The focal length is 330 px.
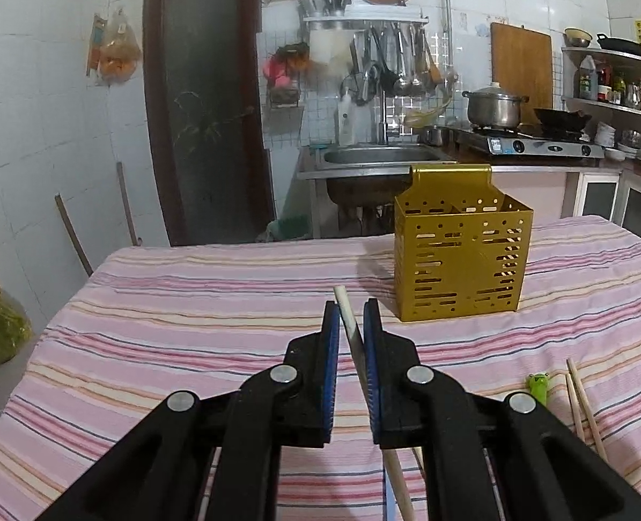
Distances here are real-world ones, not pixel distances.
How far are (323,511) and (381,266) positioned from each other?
34.5 cm

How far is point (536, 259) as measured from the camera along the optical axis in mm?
438

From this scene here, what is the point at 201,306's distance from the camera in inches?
16.15

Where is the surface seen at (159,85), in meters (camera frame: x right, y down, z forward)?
(-0.857, -0.868, 1.389)

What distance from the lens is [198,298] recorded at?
425 millimetres

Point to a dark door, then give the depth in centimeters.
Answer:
(206, 103), 145.9 centimeters

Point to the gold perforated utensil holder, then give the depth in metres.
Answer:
(463, 258), 0.330 metres

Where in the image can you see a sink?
[377,156]

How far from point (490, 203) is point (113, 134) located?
1851 millimetres

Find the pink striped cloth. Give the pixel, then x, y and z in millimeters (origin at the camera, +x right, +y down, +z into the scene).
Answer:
(190,317), at (-164, 74, 390)

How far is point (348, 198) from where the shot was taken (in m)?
1.203

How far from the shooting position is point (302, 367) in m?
0.084

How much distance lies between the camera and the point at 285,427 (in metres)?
0.066

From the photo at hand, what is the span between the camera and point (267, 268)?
0.492 metres

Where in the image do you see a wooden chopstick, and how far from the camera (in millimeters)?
[348, 317], 123 millimeters

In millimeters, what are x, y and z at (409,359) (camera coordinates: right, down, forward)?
(23, 27, 85)

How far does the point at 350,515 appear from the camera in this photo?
0.179 m

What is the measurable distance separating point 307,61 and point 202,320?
128.3 cm

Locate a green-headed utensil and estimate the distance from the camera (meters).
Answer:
(539, 384), 0.239 meters

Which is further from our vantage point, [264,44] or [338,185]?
[264,44]

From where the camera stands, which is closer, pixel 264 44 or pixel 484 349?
pixel 484 349

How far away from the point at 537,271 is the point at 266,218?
1.473m

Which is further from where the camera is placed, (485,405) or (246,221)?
(246,221)
